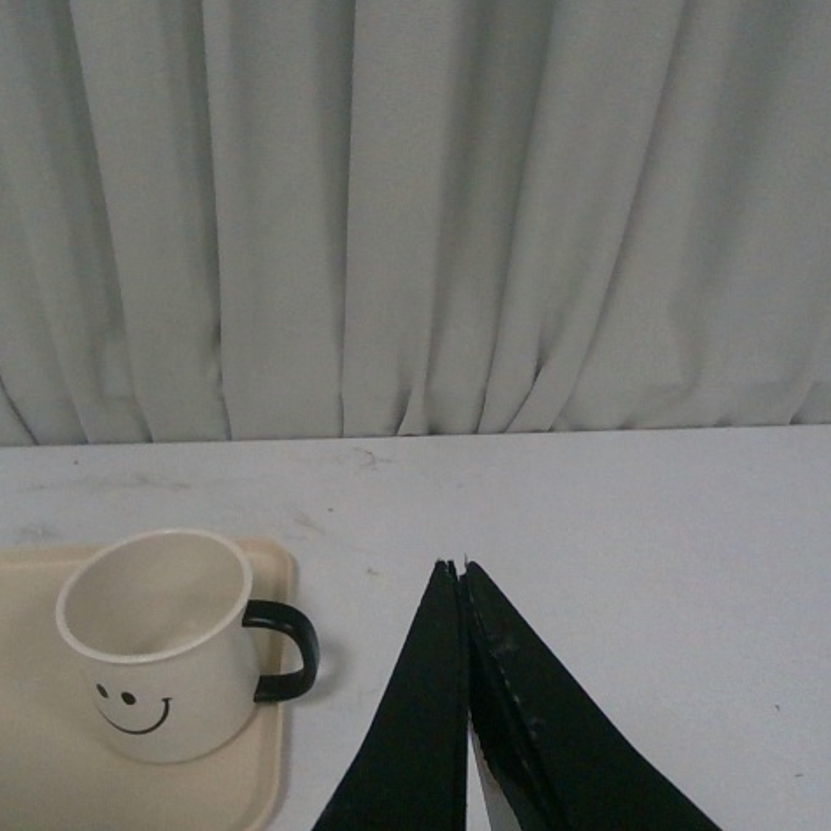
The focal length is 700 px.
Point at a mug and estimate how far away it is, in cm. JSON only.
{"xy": [155, 612], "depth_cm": 41.1}
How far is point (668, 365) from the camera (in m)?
0.606
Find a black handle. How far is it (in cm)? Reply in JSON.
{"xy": [284, 619], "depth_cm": 34.9}
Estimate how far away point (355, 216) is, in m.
0.501
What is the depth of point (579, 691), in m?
0.073
